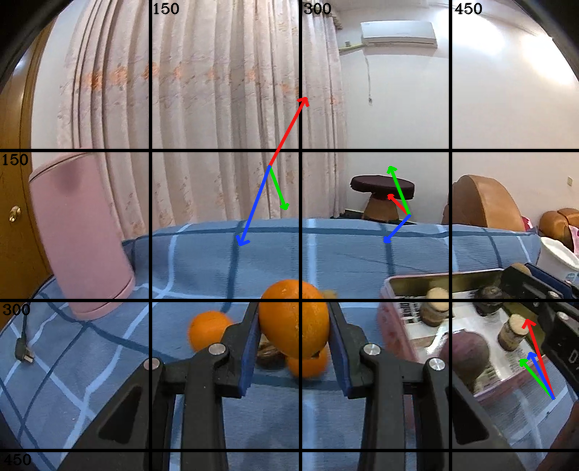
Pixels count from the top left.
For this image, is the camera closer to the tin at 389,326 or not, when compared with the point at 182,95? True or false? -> true
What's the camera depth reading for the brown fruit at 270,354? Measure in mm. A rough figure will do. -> 174 mm
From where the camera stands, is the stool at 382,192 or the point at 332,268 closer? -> the point at 332,268
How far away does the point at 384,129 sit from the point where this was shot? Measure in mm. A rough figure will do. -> 2009 mm
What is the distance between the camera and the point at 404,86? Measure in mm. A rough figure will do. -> 1637 mm
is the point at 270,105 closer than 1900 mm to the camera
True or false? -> true
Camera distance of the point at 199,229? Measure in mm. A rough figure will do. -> 326 mm
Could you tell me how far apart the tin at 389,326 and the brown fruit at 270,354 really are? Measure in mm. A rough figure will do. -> 110 mm
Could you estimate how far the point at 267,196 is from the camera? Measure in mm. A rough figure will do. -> 1460 mm
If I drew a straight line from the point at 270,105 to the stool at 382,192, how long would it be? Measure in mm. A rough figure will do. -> 1178 mm
